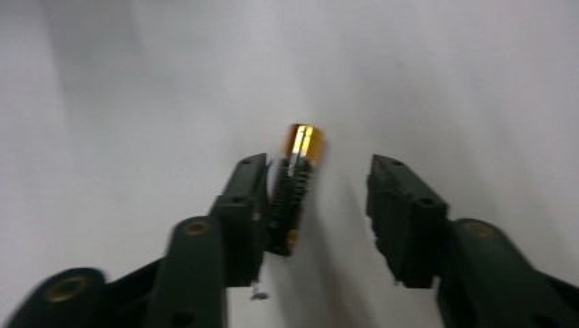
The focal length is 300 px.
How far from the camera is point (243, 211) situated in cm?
7.1

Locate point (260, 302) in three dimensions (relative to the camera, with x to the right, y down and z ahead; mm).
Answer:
(-11, 55, 116)

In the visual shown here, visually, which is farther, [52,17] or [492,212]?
[52,17]

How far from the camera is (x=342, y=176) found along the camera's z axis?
0.407ft

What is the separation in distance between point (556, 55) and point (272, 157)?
0.439 feet

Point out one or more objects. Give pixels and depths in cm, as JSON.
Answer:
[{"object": "battery", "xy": [297, 179], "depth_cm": 11.1}]

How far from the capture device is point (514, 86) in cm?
12.9

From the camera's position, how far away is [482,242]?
6.3cm

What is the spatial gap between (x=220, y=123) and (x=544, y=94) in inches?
5.57

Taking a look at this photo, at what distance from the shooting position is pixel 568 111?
0.126 meters

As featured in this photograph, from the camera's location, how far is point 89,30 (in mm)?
140

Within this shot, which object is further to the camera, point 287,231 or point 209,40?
point 209,40

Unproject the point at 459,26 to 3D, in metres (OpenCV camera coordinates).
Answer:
(0.078, -0.063, 0.135)

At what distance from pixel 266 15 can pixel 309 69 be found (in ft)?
0.110

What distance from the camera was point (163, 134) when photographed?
0.130 m

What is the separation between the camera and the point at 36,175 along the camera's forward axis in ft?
0.420

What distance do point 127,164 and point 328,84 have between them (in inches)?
3.71
